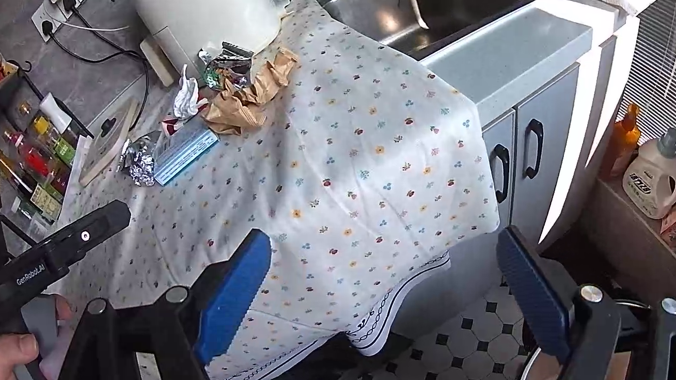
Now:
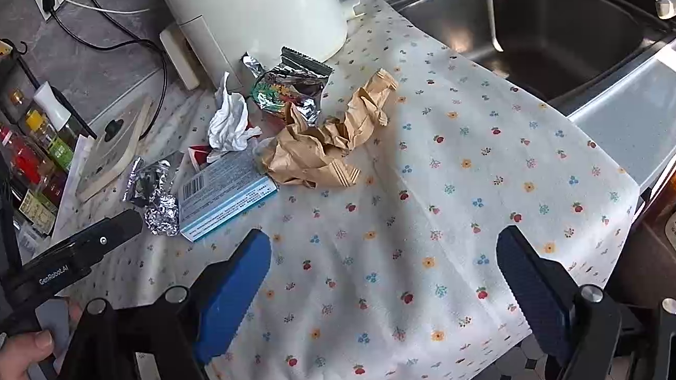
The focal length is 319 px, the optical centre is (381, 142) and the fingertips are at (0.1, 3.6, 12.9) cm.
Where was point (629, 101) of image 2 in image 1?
[489, 42]
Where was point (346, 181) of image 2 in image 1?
[253, 123]
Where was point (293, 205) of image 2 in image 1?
[227, 147]
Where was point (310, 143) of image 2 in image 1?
[232, 100]
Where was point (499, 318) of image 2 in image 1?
[343, 203]
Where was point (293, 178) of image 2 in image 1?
[225, 128]
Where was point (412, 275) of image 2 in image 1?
[283, 174]
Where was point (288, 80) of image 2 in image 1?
[226, 64]
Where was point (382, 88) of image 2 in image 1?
[286, 61]
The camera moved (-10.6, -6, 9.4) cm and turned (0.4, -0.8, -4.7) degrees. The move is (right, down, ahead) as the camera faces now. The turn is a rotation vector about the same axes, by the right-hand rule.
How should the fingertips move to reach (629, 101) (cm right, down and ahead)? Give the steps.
In image 1: (489, 42)
Lens distortion: too large to triangulate
Estimated depth ≈ 23.5 cm
Right of the camera ≈ 23.7 cm
Down from the camera ≈ -3.9 cm
Offset = (right, down, depth) - fingertips = (23.7, -3.9, 23.5) - (0.1, 3.6, 12.9) = (23.6, -7.5, 10.6) cm
Is that point where the fingertips would close? no
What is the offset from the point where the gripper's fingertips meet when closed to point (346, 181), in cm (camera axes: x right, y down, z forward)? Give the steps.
In image 1: (253, 123)
Lens distortion: too large to triangulate
Estimated depth ≈ 23.3 cm
Right of the camera = (x - centre x) × depth / focal length = (346 - 381) × 23.3 / 319 = -2.6 cm
Down from the camera = (y - centre y) × depth / focal length = (181 - 142) × 23.3 / 319 = 2.8 cm
Offset = (right, down, depth) - fingertips = (-2.6, 2.8, 23.3) - (0.1, 3.6, 12.9) = (-2.7, -0.8, 10.4) cm
Is that point where the fingertips would close? no
